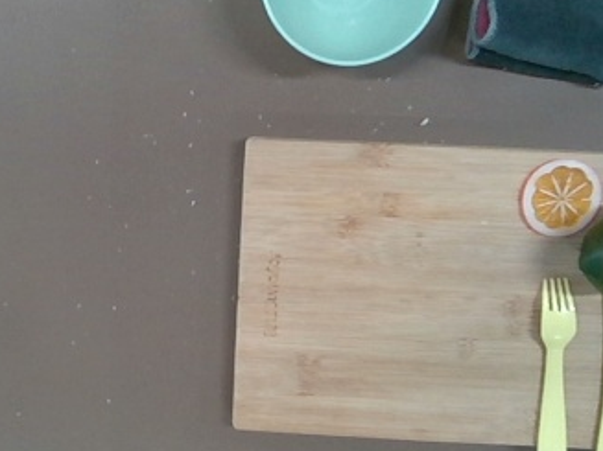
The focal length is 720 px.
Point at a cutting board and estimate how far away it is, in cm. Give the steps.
Pixel: (391, 264)
Opposite edges: (456, 440), (471, 148)
Apparent size = √((471 − 456)² + (440 − 148)²) = 292 px
Actual size ≈ 23.5 cm
Distance = focal length × actual size / apparent size = 720 × 23.5 / 292 = 57.9 cm
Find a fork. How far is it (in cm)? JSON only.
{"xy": [559, 319], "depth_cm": 53.0}
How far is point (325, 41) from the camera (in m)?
0.491
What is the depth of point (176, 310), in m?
0.575
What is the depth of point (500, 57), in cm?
50.5
